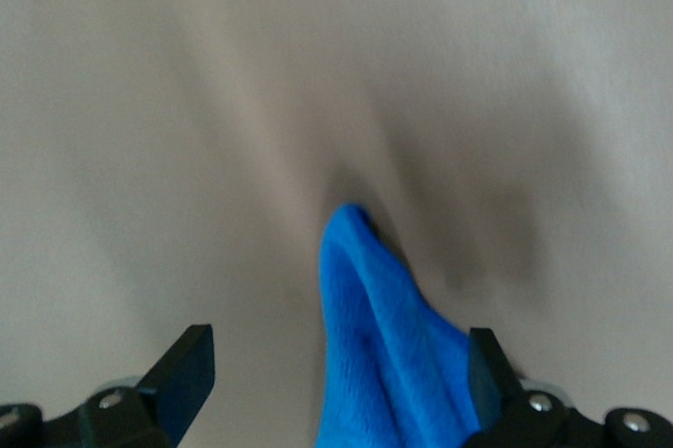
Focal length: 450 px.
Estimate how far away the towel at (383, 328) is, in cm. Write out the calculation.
Physical size: about 5.7 cm
Endpoints: (326, 328), (457, 328)
Apparent size = 457 - 326 = 131 px
Distance from the camera = focal length * physical size / apparent size = 450 * 5.7 / 131 = 19.6 cm
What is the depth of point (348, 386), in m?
0.195
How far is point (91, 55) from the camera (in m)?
0.223
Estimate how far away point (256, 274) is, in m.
0.218
